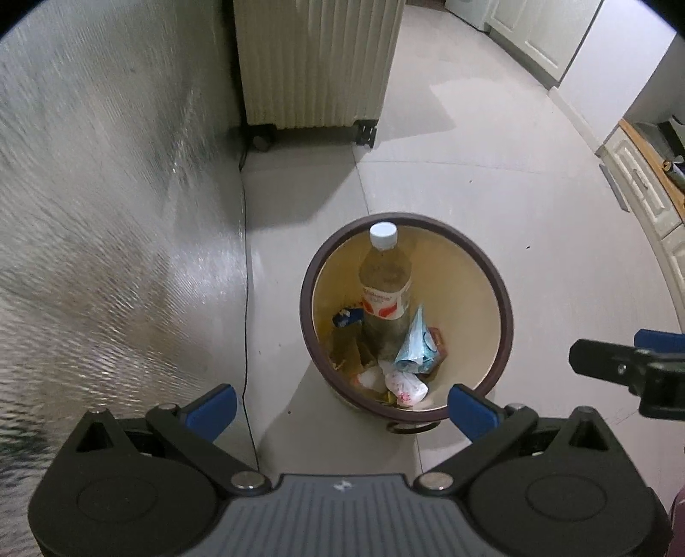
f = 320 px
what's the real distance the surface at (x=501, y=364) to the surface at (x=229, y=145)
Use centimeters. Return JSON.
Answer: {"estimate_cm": 57.9}
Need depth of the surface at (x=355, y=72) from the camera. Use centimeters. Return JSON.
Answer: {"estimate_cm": 57.1}
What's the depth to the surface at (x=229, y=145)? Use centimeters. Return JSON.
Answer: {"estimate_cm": 52.1}
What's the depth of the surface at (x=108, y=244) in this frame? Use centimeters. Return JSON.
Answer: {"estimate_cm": 13.9}
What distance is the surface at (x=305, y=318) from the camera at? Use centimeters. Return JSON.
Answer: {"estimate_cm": 31.9}
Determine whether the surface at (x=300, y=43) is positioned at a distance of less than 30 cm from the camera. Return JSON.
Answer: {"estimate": false}
